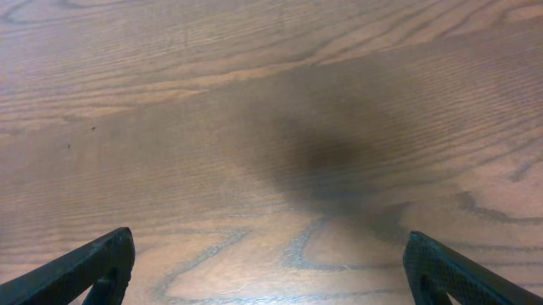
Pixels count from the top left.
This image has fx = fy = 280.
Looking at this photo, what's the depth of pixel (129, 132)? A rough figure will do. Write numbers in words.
three hundred forty-five millimetres
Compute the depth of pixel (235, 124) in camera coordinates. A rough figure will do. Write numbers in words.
three hundred twenty-five millimetres
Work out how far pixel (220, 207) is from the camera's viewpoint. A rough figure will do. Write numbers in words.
two hundred ninety-two millimetres
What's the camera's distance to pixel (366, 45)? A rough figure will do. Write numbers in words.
three hundred thirty-six millimetres
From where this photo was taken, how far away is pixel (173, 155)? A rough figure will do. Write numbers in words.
three hundred twenty-three millimetres
